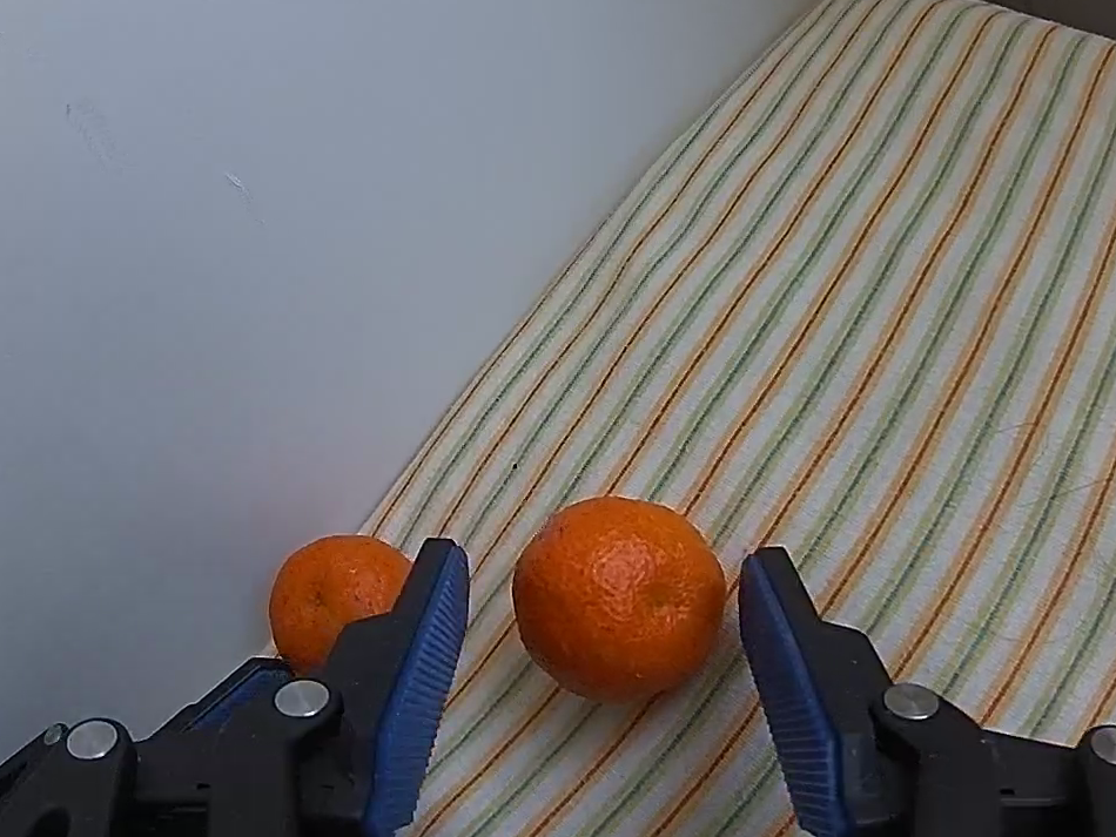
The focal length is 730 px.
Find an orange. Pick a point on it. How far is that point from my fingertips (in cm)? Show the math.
Where the fingertips would meet: at (601, 578), depth ≈ 12.9 cm
Orange: at (618, 593), depth ≈ 10.9 cm
Ahead = object depth - fingertip depth = 10.9 - 12.9 = -2.0 cm
Right of the fingertips ≈ 0.2 cm
Down from the fingertips ≈ -0.3 cm
Straight-line distance = √(ahead² + right² + down²) = √((-2.0)² + 0.2² + (-0.3)²) = 2.0 cm
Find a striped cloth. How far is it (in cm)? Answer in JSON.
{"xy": [1107, 386], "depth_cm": 10.5}
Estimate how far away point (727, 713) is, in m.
0.112
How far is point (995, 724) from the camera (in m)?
0.090
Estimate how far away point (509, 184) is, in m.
0.168
